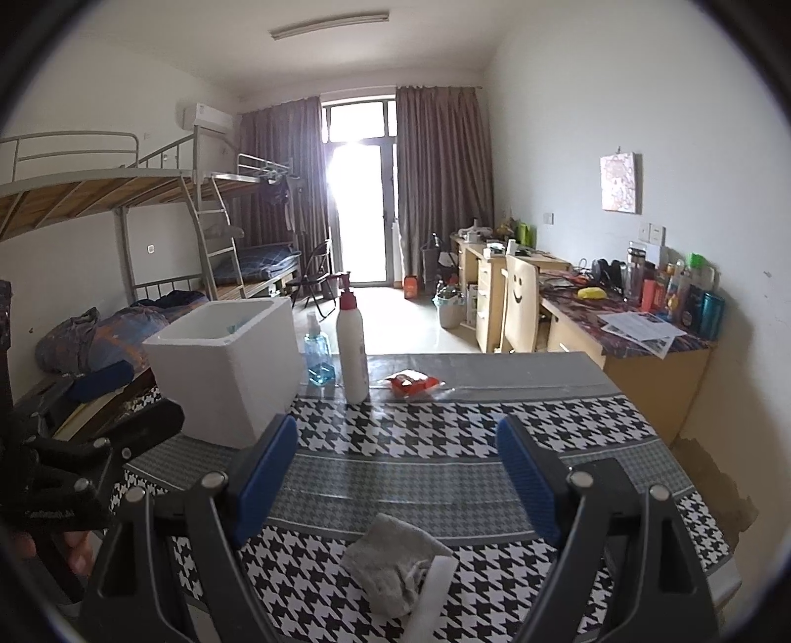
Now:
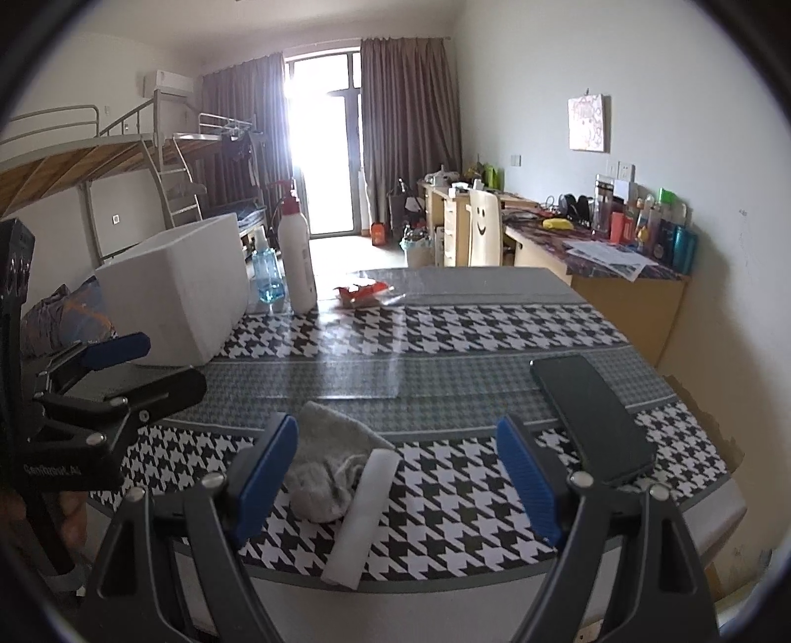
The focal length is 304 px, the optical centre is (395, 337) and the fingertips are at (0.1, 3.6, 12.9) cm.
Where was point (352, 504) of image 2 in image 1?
[419, 601]
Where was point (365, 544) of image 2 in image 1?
[429, 632]
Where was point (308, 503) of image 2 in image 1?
[386, 605]
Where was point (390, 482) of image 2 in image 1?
[449, 581]
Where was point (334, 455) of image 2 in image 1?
[403, 561]
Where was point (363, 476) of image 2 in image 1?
[427, 577]
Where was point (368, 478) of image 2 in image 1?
[432, 580]
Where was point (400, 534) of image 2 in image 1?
[456, 622]
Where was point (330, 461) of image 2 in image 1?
[400, 567]
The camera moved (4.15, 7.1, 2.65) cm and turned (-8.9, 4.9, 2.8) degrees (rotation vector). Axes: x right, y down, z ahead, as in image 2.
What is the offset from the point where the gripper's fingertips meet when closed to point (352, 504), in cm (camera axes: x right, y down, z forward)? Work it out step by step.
Match in image 1: (419, 601)
Lens distortion: too large to triangulate
Depth by eye ≈ 18.2 cm
Right of the camera ≈ -2.9 cm
Down from the camera ≈ 11.3 cm
From the fingertips = (right, down, depth) - fingertips = (-2.9, 11.3, 18.2) - (0.1, 3.6, 12.9) = (-3.0, 7.7, 5.3) cm
Between the fingers? no
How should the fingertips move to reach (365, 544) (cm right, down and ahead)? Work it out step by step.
Match in image 1: (429, 632)
Lens distortion: too large to triangulate
Depth by eye ≈ 15.9 cm
Right of the camera ≈ -1.9 cm
Down from the camera ≈ 13.1 cm
From the fingertips = (right, down, depth) - fingertips = (-1.9, 13.1, 15.9) - (0.1, 3.6, 12.9) = (-2.0, 9.5, 3.0) cm
Between the fingers? no
